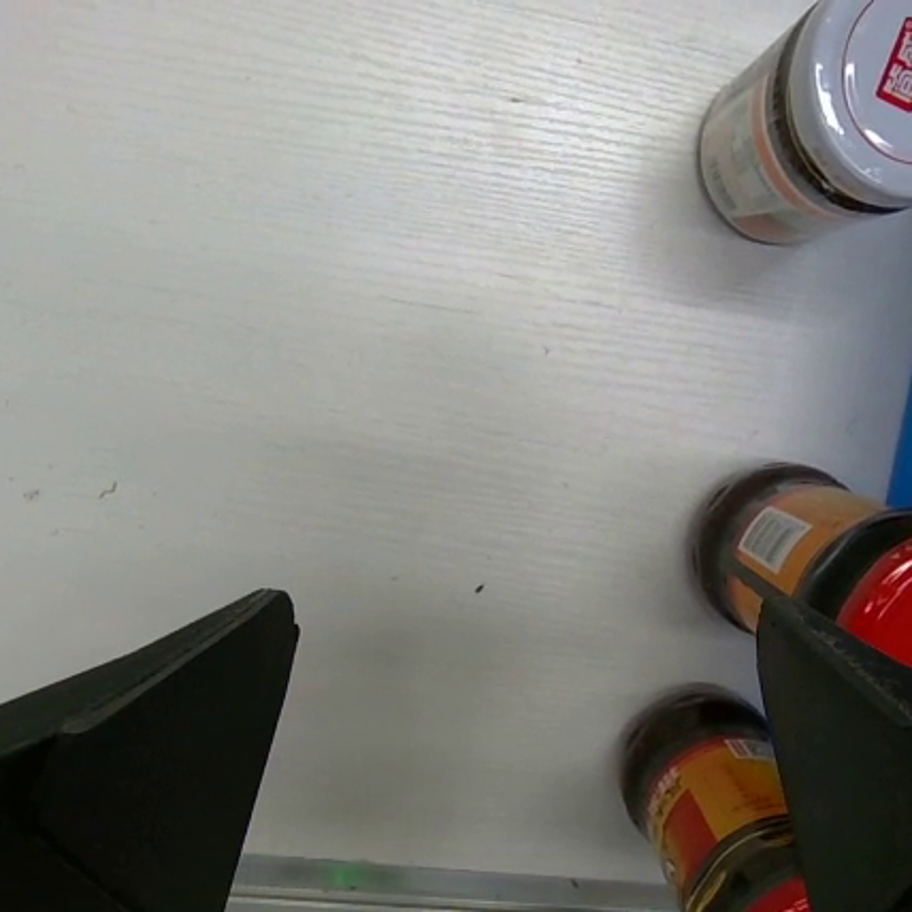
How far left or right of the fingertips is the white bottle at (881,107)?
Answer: 8.8cm to the right.
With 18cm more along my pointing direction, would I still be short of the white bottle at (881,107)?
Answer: No.
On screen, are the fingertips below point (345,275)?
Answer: Yes.
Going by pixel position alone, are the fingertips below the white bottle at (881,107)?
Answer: Yes.
